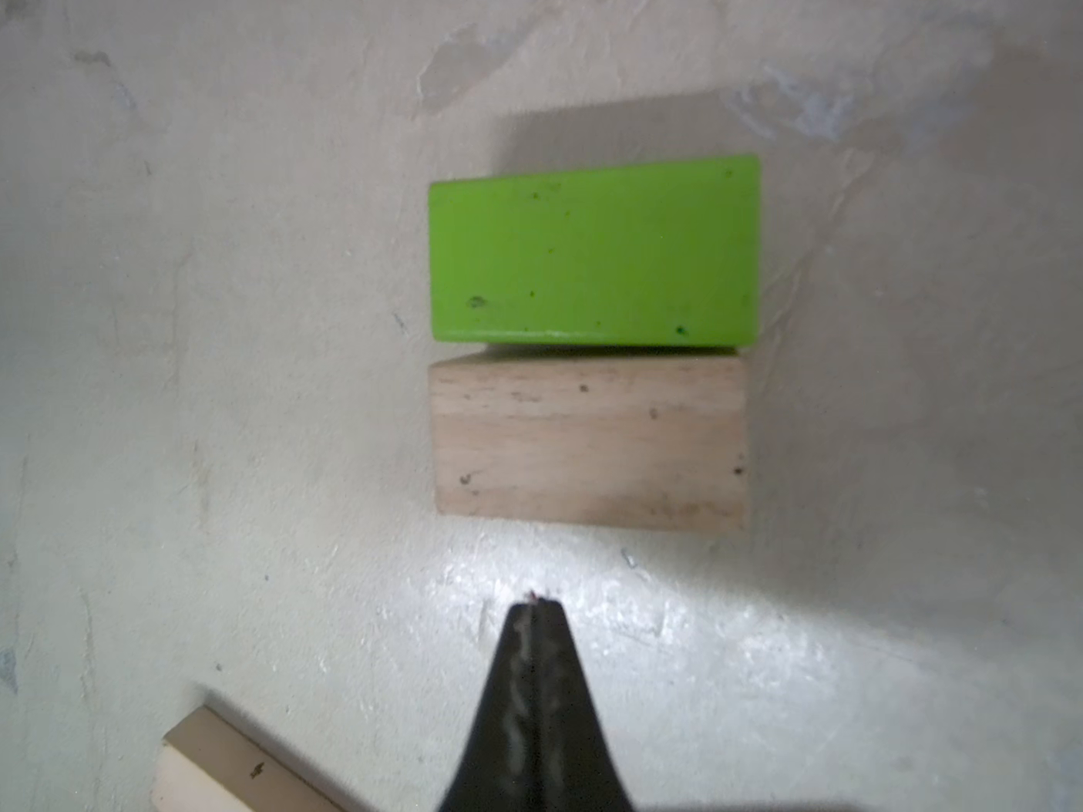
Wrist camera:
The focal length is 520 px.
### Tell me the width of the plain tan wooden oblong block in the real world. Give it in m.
0.029

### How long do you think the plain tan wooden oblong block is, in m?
0.059

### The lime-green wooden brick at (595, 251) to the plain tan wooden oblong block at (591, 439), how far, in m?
0.032

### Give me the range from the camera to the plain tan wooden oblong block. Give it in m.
0.095

